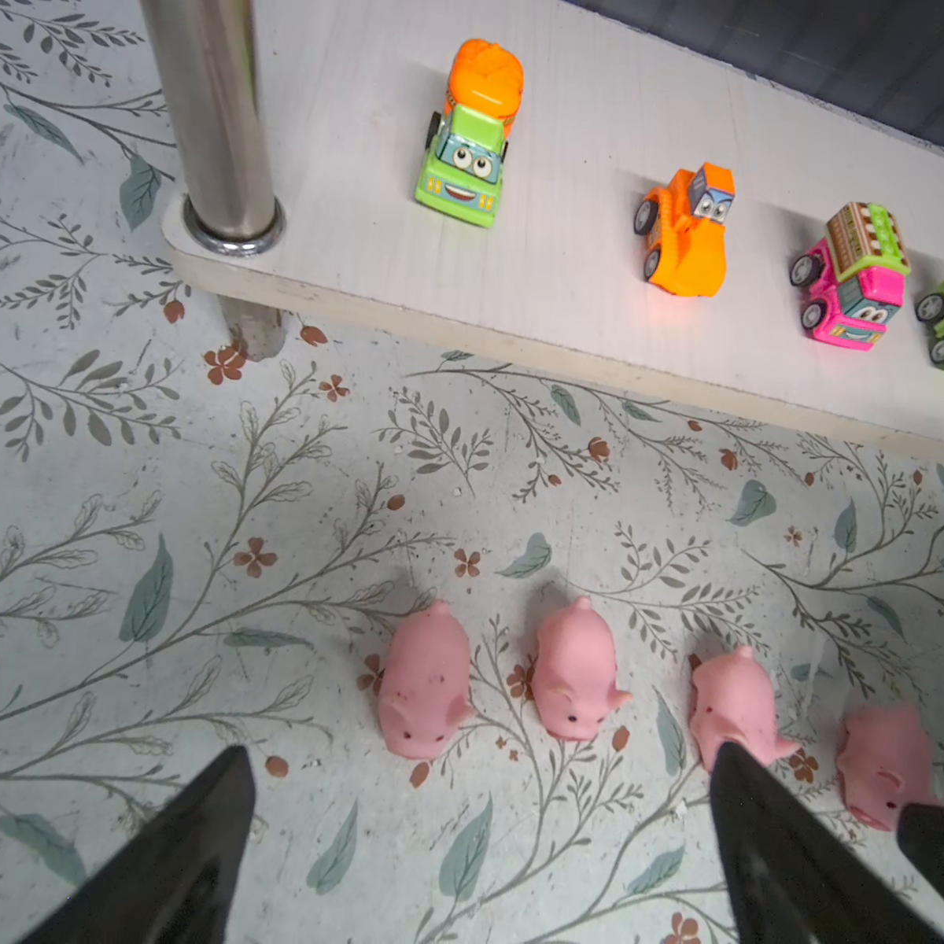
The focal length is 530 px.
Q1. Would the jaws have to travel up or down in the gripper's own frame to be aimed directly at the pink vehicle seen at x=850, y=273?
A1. up

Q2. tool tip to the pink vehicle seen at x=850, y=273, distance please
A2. 9.3 in

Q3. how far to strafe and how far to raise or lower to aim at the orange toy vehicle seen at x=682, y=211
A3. right: 3.2 in and up: 3.2 in

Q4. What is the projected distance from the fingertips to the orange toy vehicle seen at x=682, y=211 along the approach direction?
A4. 6.5 in

